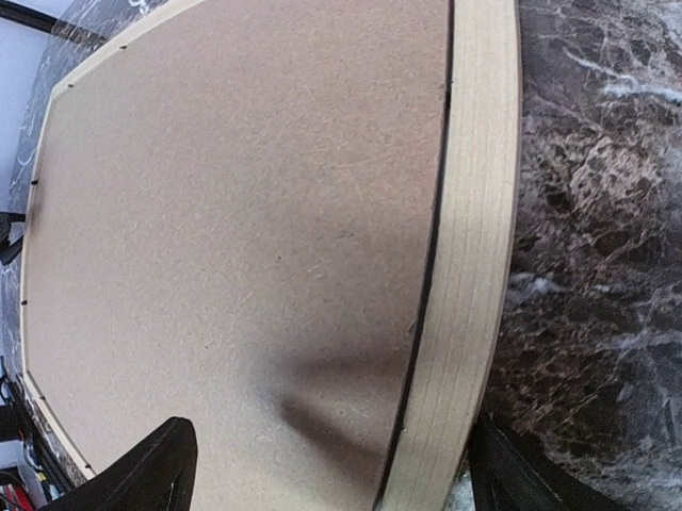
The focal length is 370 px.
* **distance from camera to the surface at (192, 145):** 16 centimetres
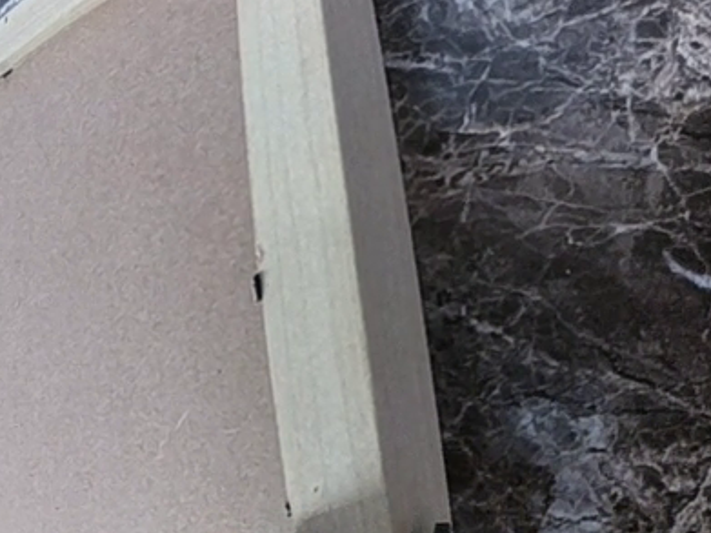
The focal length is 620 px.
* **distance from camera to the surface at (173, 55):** 13 centimetres
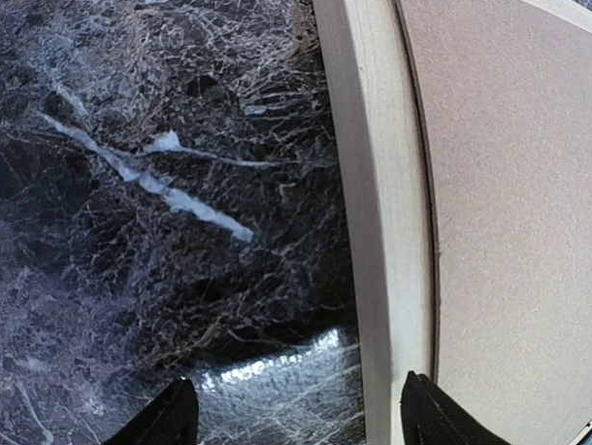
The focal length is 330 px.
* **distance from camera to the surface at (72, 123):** 9 centimetres
